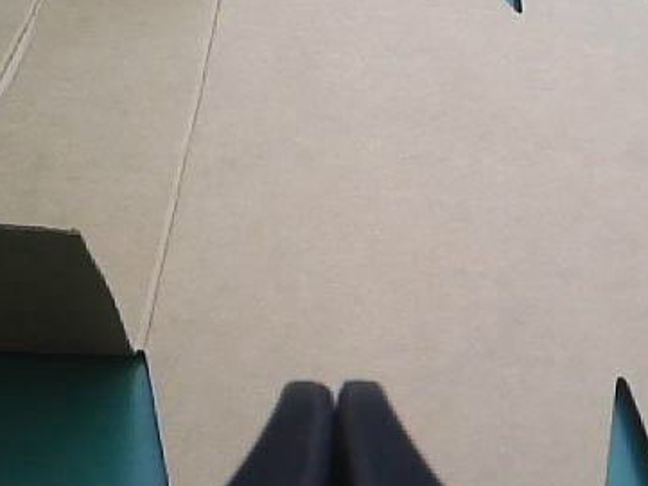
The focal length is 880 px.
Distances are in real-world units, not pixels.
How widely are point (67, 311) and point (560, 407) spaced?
0.184m

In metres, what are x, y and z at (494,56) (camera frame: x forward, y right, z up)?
(0.504, 0.097, 0.107)

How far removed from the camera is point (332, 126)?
0.443 m

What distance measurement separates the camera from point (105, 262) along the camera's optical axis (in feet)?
1.193

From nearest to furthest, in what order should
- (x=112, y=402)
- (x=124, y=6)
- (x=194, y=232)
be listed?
1. (x=112, y=402)
2. (x=194, y=232)
3. (x=124, y=6)

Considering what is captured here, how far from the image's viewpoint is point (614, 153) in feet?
1.482

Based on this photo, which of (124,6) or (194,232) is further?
(124,6)

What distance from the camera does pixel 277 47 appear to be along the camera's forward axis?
1.596 ft

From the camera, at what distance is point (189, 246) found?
375 millimetres

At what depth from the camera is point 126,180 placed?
1.310 feet

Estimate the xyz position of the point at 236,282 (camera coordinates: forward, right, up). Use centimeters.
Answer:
(36.4, -3.6, -1.6)

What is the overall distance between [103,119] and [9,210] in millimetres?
73

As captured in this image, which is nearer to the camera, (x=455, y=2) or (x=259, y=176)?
(x=259, y=176)

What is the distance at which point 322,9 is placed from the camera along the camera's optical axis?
0.520 meters

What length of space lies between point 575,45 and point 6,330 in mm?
362

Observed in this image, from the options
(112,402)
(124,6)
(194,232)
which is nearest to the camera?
(112,402)

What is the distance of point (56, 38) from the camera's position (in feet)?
1.538

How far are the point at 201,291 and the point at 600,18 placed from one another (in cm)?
32.8

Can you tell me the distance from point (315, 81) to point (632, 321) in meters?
0.202

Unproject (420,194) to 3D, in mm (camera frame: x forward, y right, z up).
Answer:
(414, 45, 23)

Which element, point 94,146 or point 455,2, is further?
point 455,2

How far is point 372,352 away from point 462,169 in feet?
0.407

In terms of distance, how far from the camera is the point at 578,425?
0.333m
